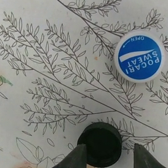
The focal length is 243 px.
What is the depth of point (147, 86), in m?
0.157
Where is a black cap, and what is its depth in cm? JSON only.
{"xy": [100, 143], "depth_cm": 16.5}
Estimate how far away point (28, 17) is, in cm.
15.0
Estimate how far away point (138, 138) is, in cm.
17.1
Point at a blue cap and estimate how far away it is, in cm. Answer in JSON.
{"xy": [139, 56], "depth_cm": 13.6}
